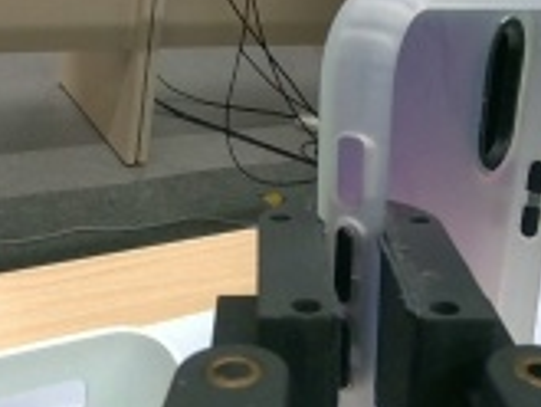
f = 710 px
Input: Find the phone case. Give the pixel, then the depth in meters. (Use 'skip' if it's out of view.)
Output: (444, 142), 0.16 m
Input: What's the camera's distance to the spot at pixel (244, 90)? I need it in meters.
Output: 2.19
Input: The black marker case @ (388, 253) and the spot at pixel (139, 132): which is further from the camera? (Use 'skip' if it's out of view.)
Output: skip
Input: What's the depth of the spot at pixel (70, 119) in this frame? I need it in meters.
Output: 1.98
